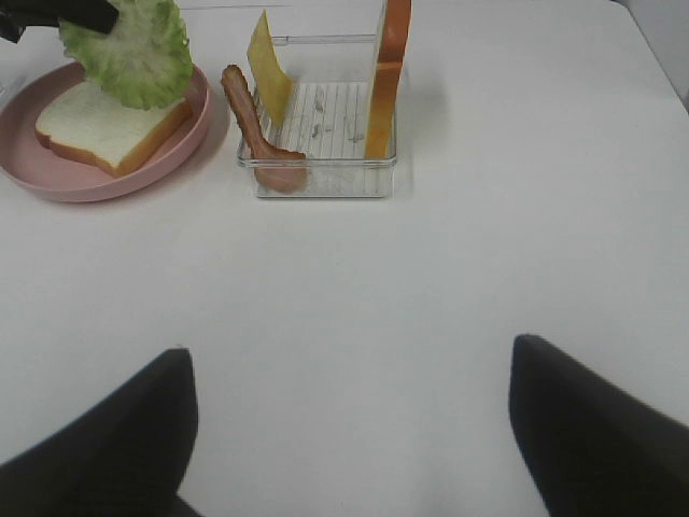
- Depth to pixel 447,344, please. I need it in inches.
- Approximately 14.8 inches.
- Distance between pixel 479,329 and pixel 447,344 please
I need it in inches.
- Approximately 1.0 inches.
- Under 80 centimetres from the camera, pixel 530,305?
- Yes
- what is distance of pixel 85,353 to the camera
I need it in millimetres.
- I'd say 388 millimetres.
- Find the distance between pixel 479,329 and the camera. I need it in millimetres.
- Pixel 479,329 sits about 382 millimetres away.
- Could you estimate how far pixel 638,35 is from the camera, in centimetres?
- The depth is 60.1 centimetres.
